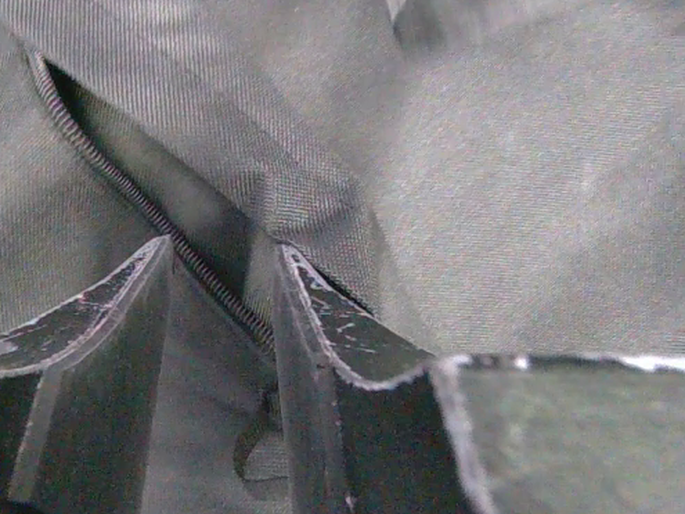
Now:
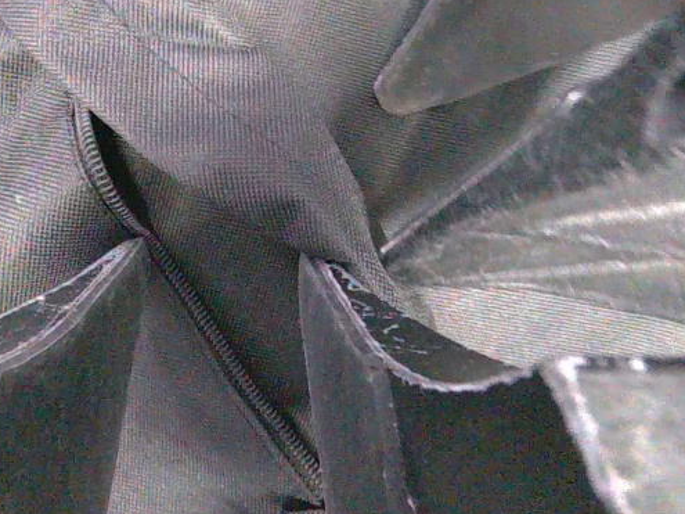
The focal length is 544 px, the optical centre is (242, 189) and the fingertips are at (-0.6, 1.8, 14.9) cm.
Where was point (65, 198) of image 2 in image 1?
[31, 139]
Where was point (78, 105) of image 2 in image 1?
[31, 54]
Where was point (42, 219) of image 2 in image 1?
[12, 160]
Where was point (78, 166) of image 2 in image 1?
[39, 110]
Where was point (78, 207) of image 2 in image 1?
[44, 146]
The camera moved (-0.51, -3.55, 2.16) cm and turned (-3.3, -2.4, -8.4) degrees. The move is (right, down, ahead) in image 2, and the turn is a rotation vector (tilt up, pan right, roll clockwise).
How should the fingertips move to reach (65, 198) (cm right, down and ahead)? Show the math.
Match in image 1: (31, 139)
Lens distortion: small
With the camera's turn undone = (31, 139) rotated by (3.3, 2.4, 8.4) degrees = (67, 80)
Parallax in y = 80 − 198 = -118 px
Pixels from centre = 80 − 189 = -109 px
Depth = (focal length × move down − pixels from centre × move ahead) ÷ parallax = (544 × (-3.55) − (-109) × 2.16) ÷ (-118) = (-1931.2 − (-235.44)) ÷ (-118) = -1695.76 ÷ (-118) = 14.4 cm
Right of the camera = (x − centre x) × depth ÷ focal length = (65 − 242) × 14.4 ÷ 544 = -4.7 cm
Down from the camera = (y − centre y) × depth ÷ focal length = (198 − 189) × 14.4 ÷ 544 = 0.2 cm
From the fingertips = (right, down, depth) − fingertips = (-4.7, 0.2, 14.4) − (-0.6, 1.8, 14.9) = (-4.1, -1.6, -0.5) cm
Between the fingers? maybe
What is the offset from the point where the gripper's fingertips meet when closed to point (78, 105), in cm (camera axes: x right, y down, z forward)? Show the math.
Match in image 1: (31, 54)
Lens distortion: small
With the camera's turn undone = (31, 54) rotated by (3.3, 2.4, 8.4) degrees = (77, -5)
Parallax in y = -5 − 105 = -110 px
Pixels from centre = -5 − 189 = -194 px
Depth = (focal length × move down − pixels from centre × move ahead) ÷ parallax = (544 × (-3.55) − (-194) × 2.16) ÷ (-110) = (-1931.2 − (-419.04)) ÷ (-110) = -1512.16 ÷ (-110) = 13.7 cm
Right of the camera = (x − centre x) × depth ÷ focal length = (78 − 242) × 13.7 ÷ 544 = -4.1 cm
Down from the camera = (y − centre y) × depth ÷ focal length = (105 − 189) × 13.7 ÷ 544 = -2.1 cm
From the fingertips = (right, down, depth) − fingertips = (-4.1, -2.1, 13.7) − (-0.6, 1.8, 14.9) = (-3.5, -3.9, -1.2) cm
Between the fingers? no
